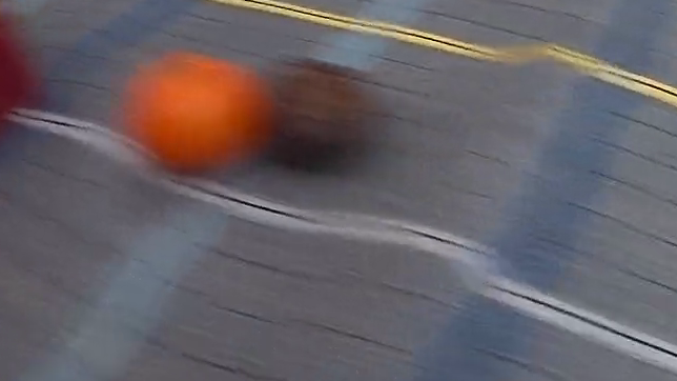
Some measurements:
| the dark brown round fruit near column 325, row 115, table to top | 0.023m |
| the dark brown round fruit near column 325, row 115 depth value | 0.200m |
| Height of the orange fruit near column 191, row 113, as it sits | 0.031m |
